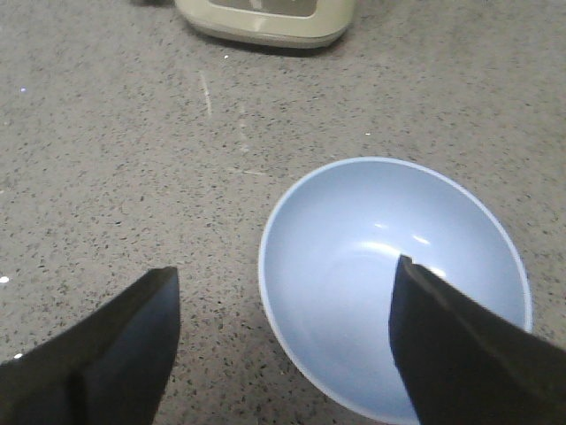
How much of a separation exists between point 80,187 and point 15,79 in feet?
0.392

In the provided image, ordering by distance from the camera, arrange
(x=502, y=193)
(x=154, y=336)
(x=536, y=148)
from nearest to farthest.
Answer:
1. (x=154, y=336)
2. (x=502, y=193)
3. (x=536, y=148)

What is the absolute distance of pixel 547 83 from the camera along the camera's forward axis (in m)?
0.374

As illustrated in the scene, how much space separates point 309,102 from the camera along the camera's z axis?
346 mm

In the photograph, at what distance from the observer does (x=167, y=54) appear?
36.3 centimetres

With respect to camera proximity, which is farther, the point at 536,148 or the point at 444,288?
the point at 536,148

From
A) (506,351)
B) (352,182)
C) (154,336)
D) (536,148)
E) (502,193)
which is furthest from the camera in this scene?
(536,148)

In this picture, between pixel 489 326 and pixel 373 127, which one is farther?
pixel 373 127

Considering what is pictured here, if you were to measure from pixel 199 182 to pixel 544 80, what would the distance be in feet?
1.006

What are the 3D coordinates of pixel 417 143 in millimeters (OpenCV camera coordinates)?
(102, -37, 330)

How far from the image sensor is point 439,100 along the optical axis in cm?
35.5

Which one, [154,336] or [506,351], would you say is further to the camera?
[154,336]

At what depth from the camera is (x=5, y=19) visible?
0.373m

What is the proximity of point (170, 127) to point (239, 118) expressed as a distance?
0.170 ft

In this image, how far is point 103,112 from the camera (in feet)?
1.069

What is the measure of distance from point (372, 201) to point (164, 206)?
0.135m

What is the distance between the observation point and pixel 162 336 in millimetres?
98

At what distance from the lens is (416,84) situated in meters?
0.364

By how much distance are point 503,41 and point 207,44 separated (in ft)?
0.881

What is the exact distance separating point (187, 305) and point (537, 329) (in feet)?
0.685

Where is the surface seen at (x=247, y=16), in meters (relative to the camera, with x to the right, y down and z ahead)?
(-0.028, -0.135, 0.334)

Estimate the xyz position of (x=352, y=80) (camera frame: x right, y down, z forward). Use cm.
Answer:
(5.7, -9.4, 36.1)

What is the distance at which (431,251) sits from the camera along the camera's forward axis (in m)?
0.263
